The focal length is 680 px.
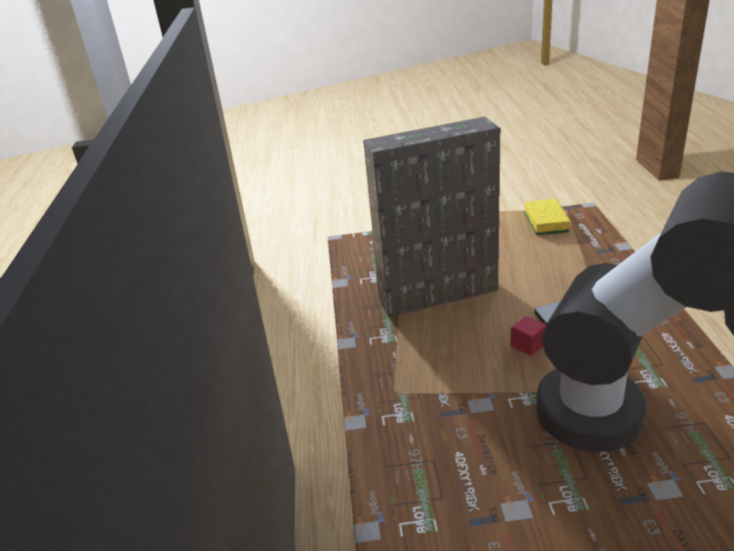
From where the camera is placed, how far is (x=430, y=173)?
3.201ft

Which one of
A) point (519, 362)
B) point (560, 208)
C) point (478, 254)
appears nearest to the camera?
point (519, 362)

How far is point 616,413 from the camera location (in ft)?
2.70

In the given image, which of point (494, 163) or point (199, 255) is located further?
point (494, 163)

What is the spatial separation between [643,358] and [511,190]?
1.96 metres

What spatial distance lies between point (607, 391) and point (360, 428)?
1.028ft

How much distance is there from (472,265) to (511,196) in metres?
1.79

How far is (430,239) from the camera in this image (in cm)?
103.4

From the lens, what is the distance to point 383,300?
109.9 cm

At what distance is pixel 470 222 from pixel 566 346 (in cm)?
32.3

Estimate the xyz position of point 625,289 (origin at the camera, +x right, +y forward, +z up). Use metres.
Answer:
(0.273, 0.716, -0.015)

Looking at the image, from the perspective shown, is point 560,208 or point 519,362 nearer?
point 519,362

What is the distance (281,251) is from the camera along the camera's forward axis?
2.59 metres

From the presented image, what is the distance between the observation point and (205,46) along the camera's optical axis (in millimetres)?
2063

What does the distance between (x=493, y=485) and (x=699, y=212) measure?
1.252 feet

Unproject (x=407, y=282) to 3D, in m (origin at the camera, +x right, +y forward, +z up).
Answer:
(0.064, 1.063, -0.011)

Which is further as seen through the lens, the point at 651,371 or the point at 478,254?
the point at 478,254

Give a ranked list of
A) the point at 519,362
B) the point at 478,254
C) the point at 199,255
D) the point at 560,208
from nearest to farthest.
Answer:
the point at 199,255 < the point at 519,362 < the point at 478,254 < the point at 560,208

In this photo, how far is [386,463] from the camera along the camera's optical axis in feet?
2.74

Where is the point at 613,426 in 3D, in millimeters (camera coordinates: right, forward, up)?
(293, 805, -179)

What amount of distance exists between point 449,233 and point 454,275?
78 millimetres

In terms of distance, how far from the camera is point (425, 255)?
1.05 meters

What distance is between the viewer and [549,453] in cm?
82.6
